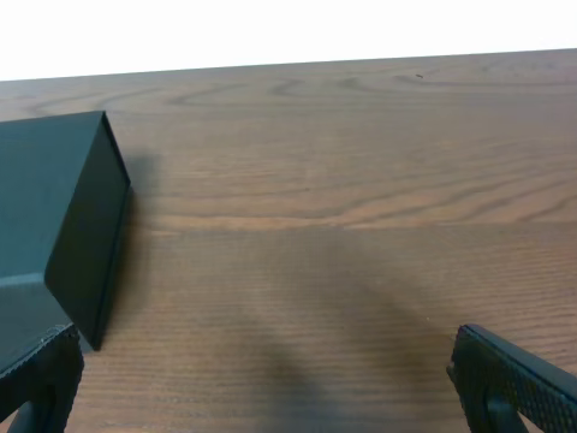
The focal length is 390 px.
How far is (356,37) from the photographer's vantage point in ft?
1.840

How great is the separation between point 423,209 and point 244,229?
0.155 meters

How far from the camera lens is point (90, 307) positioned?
0.247 m

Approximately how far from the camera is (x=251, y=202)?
35.5 cm

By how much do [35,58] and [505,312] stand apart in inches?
26.36

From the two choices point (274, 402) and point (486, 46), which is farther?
point (486, 46)

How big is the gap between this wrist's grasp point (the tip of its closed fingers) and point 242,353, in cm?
16.5

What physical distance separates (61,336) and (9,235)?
0.173m

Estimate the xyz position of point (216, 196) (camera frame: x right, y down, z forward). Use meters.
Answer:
(-0.068, -0.019, 0.363)

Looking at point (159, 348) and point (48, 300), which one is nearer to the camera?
point (48, 300)

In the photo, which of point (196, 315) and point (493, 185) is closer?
point (196, 315)

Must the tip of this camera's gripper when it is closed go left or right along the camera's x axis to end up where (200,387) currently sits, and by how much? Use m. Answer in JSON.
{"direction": "left", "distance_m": 0.047}

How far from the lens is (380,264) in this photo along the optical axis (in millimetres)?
301

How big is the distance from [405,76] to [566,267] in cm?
33.2

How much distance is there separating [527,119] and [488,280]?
25.0 centimetres

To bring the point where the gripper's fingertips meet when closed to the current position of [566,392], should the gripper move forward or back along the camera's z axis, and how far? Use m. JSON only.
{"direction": "back", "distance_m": 0.027}

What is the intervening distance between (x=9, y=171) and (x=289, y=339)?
0.743 feet

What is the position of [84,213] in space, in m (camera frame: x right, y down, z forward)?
(-0.139, -0.002, 0.256)

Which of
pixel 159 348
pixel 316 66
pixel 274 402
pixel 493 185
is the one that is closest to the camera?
pixel 274 402

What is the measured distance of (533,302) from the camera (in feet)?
0.901

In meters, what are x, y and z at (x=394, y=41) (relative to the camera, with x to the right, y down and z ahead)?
(0.152, -0.251, 0.567)

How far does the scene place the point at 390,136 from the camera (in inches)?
16.91

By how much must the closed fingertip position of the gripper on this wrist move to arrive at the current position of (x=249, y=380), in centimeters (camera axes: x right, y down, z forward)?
(-1.8, 6.5, 14.1)

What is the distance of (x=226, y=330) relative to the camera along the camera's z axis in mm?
261

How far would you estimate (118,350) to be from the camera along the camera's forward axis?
251mm

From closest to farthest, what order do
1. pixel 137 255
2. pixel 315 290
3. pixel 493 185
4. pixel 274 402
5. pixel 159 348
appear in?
pixel 274 402, pixel 159 348, pixel 315 290, pixel 137 255, pixel 493 185

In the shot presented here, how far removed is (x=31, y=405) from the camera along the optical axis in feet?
0.253
